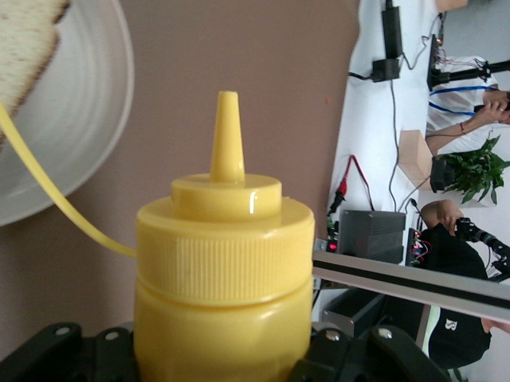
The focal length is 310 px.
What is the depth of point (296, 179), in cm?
43.4
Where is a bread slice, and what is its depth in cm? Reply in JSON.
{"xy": [29, 33], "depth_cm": 17.1}
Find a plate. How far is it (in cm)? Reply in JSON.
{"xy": [72, 118], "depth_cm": 19.7}
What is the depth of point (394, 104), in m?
0.80
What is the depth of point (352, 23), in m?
0.56
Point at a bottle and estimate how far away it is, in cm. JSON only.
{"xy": [224, 294], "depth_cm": 7.8}
